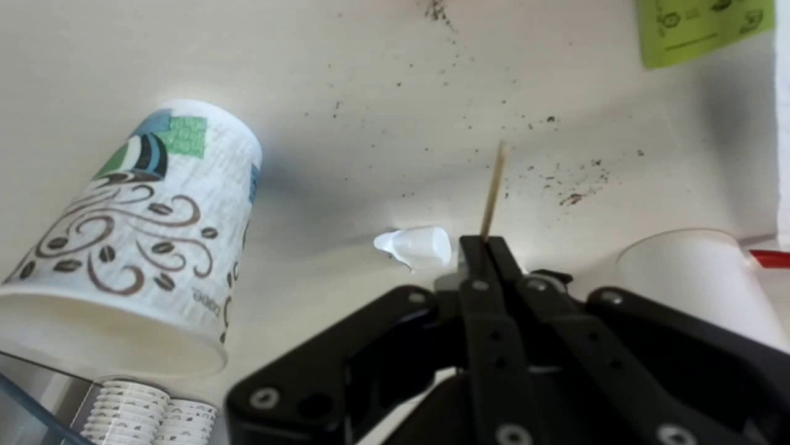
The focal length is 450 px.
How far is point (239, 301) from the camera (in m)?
0.41
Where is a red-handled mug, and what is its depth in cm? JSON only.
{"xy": [697, 285], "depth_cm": 27.0}
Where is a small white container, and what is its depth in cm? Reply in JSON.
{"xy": [419, 246], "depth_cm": 28.8}
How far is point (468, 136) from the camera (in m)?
0.23
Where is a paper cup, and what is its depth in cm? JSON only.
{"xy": [142, 235], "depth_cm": 16.9}
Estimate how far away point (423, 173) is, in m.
0.25
